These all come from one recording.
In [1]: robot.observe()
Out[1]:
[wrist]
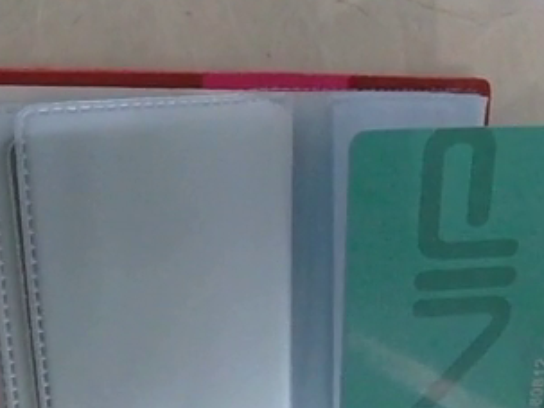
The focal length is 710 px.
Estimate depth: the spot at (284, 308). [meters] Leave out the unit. 0.140
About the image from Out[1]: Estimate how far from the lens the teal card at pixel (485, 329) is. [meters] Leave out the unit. 0.138
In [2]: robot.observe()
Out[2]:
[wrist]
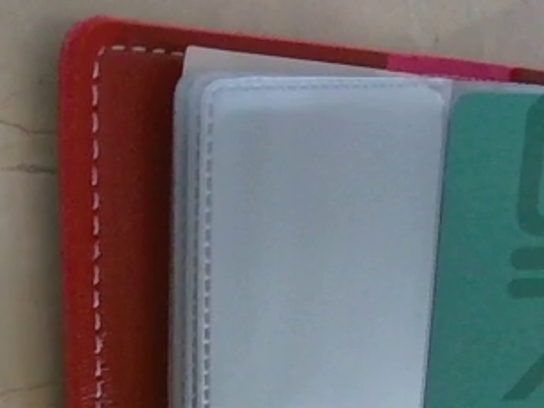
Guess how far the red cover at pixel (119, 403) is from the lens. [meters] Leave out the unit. 0.086
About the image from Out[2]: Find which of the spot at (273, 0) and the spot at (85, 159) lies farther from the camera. spot at (273, 0)
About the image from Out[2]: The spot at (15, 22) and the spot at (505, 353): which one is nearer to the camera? spot at (15, 22)
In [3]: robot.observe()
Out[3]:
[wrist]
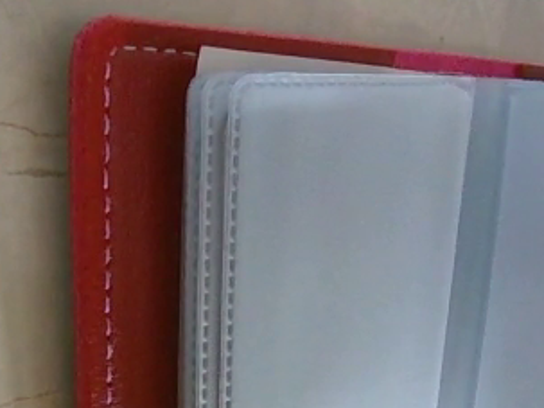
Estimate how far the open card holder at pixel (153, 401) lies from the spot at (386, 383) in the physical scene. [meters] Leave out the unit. 0.046
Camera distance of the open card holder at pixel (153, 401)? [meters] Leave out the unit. 0.087
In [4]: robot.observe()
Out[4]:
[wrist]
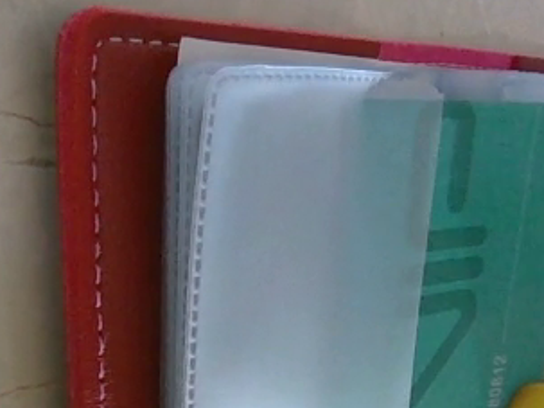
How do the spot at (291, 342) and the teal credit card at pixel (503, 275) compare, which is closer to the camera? spot at (291, 342)
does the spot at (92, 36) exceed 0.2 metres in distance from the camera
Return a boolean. false
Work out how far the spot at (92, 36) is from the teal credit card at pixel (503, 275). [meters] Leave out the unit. 0.088
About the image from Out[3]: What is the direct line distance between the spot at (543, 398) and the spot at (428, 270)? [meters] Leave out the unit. 0.076
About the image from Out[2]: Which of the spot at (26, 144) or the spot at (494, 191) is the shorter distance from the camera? spot at (26, 144)
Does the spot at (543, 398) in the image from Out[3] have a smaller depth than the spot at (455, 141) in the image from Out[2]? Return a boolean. false
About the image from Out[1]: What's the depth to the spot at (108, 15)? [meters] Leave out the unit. 0.119
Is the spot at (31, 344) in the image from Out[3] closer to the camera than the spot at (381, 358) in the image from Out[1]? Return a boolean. true
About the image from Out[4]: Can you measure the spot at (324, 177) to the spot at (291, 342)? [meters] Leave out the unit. 0.023
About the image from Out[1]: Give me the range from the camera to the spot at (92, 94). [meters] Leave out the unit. 0.116
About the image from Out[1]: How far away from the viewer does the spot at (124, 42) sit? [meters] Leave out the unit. 0.122
